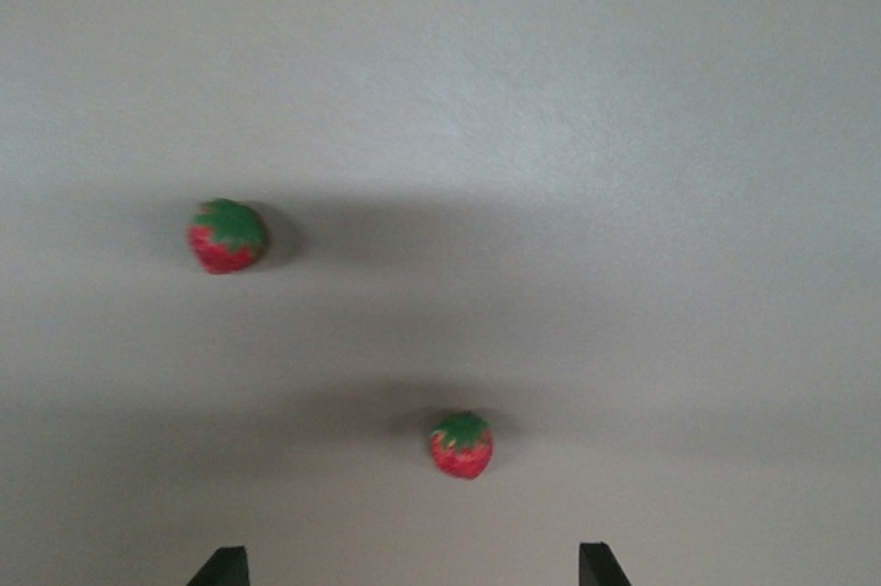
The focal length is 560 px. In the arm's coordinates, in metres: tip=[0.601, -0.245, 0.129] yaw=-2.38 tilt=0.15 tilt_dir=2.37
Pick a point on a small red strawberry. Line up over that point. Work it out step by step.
Small red strawberry: at (459, 441)
Where the gripper would land: (427, 396)
Gap right in the image ≈ 0.017 m
Gap up in the image ≈ -0.019 m
Image right, in the arm's axes = (cos(yaw), sin(yaw)) = (cos(-2.38), sin(-2.38)) = (-0.724, -0.690)
Image up, in the arm's axes = (-sin(yaw), cos(yaw)) = (0.690, -0.724)
Move = gap right · image right + gap up · image up = 0.017 · (-0.724, -0.690) + (-0.019) · (0.690, -0.724) = (-0.025, 0.002) m
Target = tip + move = (0.601, -0.245) + (-0.025, 0.002) = (0.576, -0.243) m
Length of the move = √((-0.025)² + 0.002²) = 0.025 m
Lined up before the move (within 0.02 m)? 0.025 ≥ 0.02, so no
